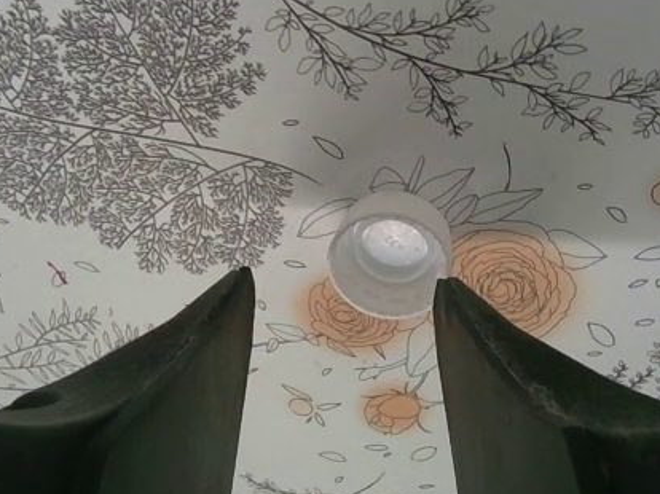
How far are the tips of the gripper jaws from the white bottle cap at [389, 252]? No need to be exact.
Close to 2 centimetres.
